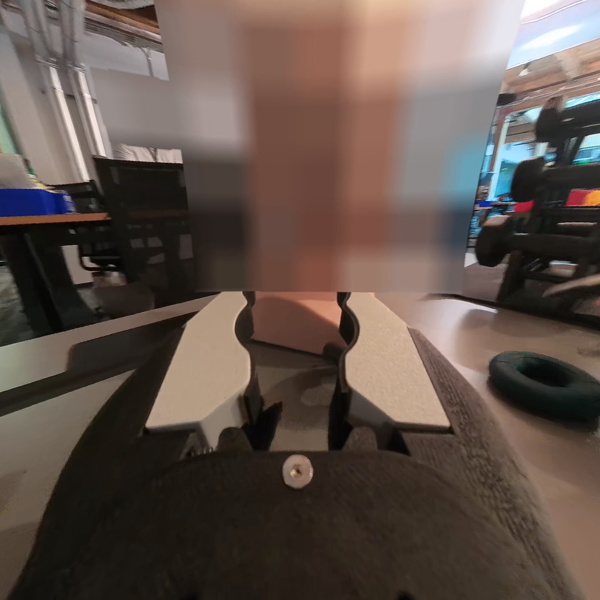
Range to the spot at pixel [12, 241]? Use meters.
1.47
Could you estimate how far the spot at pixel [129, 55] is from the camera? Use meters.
3.28
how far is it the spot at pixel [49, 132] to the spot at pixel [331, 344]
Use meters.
4.45
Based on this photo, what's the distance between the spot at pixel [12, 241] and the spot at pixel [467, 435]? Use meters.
2.26
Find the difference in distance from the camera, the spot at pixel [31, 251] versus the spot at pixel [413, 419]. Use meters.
1.17
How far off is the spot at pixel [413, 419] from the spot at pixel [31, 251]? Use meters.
1.81
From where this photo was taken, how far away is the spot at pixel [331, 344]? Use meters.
0.26
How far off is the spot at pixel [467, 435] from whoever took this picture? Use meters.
0.06
